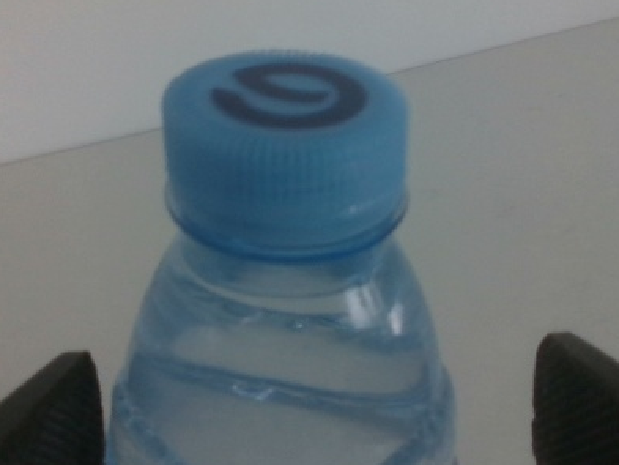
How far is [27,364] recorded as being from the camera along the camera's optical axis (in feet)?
0.899

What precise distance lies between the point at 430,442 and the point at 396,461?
0.049 feet

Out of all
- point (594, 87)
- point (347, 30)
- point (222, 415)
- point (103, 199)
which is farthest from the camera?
point (594, 87)

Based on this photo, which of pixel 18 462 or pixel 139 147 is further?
pixel 139 147

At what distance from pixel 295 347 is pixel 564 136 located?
25.4cm

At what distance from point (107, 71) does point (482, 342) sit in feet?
0.825

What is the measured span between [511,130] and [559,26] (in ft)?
0.572

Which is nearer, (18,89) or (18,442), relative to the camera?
(18,442)

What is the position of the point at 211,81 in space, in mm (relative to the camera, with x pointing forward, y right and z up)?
(432, -60, 92)

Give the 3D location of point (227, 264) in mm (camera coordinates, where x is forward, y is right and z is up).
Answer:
(332, -38, -15)

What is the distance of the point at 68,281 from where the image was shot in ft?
1.038

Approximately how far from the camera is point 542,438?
117 millimetres

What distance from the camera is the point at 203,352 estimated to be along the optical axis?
0.283 metres

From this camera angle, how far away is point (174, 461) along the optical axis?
0.242 meters

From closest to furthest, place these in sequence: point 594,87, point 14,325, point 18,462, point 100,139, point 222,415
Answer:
1. point 18,462
2. point 222,415
3. point 14,325
4. point 100,139
5. point 594,87

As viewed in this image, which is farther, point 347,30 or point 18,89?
point 347,30

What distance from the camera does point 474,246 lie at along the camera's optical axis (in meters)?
0.348

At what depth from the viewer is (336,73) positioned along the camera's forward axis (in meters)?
0.480

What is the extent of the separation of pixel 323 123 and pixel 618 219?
17.3 centimetres

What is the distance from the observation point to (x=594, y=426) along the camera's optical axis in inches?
3.92

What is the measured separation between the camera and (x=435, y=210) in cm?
37.4

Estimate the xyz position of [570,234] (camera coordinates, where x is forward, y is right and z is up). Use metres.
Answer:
(0.359, 0.130, -0.001)

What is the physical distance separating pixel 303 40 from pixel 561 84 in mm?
197
